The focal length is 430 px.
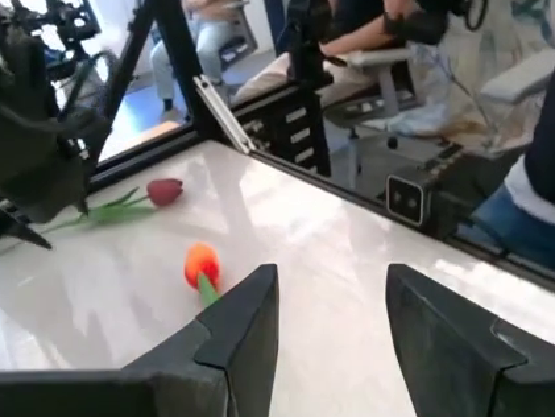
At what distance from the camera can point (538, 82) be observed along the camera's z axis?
76.4cm

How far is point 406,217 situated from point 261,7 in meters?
3.267

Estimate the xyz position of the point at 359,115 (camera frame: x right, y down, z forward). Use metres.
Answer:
(0.365, -0.413, 1.891)

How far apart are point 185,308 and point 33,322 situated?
160mm

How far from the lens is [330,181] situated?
0.538 m

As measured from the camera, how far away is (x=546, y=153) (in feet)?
1.462

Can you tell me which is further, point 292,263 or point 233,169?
point 233,169

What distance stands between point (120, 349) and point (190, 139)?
431 mm

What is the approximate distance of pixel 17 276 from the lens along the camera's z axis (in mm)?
507

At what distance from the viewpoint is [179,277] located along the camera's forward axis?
0.437m

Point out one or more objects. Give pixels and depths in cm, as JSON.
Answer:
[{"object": "orange tulip", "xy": [202, 263], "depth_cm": 39.8}]

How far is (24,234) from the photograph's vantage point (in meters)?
0.390

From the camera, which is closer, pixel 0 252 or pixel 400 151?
pixel 0 252

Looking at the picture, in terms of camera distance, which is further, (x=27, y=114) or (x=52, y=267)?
(x=52, y=267)

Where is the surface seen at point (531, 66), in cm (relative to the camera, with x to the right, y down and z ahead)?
(50.8, -28.3, 82.9)

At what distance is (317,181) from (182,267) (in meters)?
0.202

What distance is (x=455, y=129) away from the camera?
2.242 metres

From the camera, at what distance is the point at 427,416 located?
0.264ft
